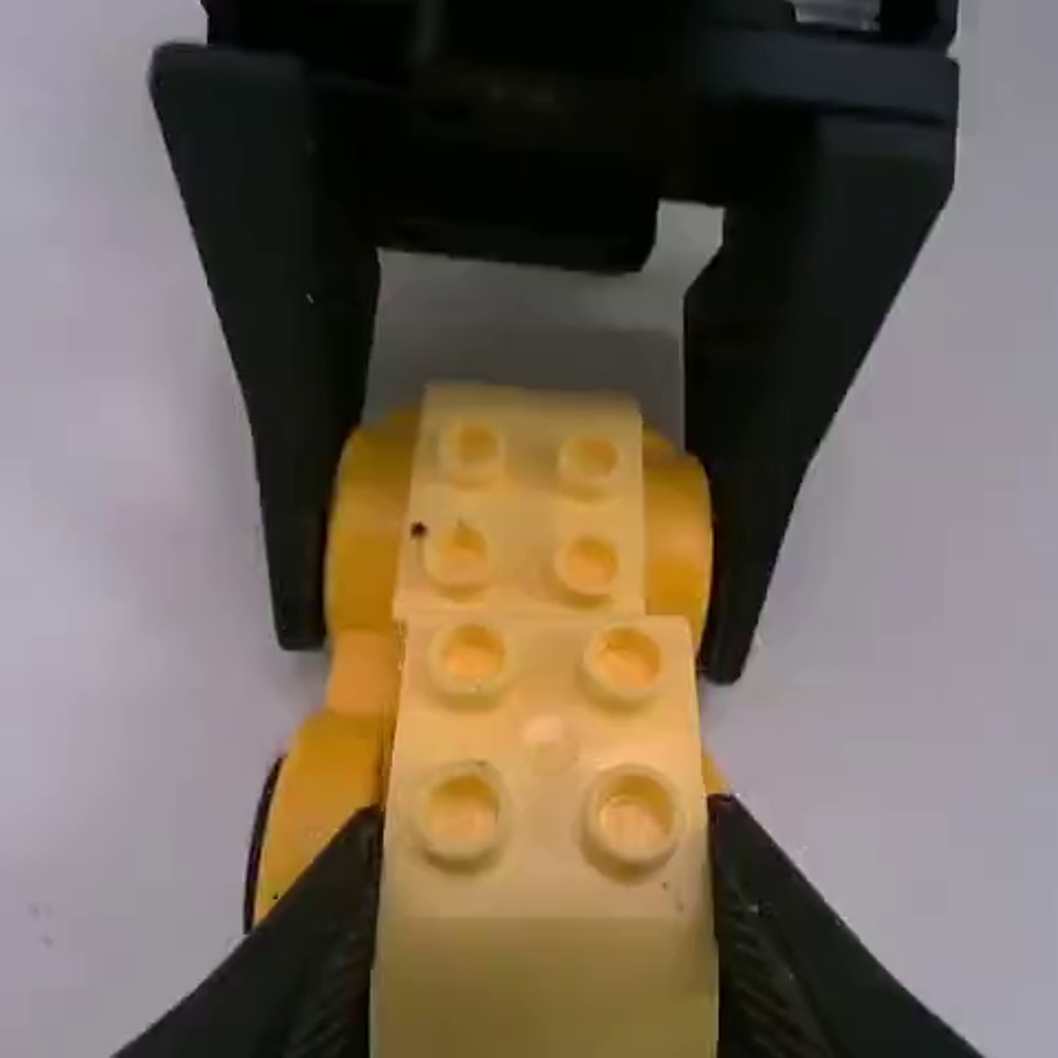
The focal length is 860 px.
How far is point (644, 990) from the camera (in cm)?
8.0
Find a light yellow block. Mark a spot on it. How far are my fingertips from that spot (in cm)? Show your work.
Where the fingertips would meet: at (547, 849), depth ≈ 9.5 cm
Light yellow block: at (547, 876), depth ≈ 8.3 cm
Ahead = object depth - fingertip depth = 8.3 - 9.5 = -1.2 cm
Right of the fingertips ≈ 0.0 cm
Down from the fingertips ≈ -0.2 cm
Total distance = √(ahead² + right² + down²) = √((-1.2)² + 0.0² + (-0.2)²) = 1.2 cm
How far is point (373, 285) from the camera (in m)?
0.155
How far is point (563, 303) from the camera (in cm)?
18.9
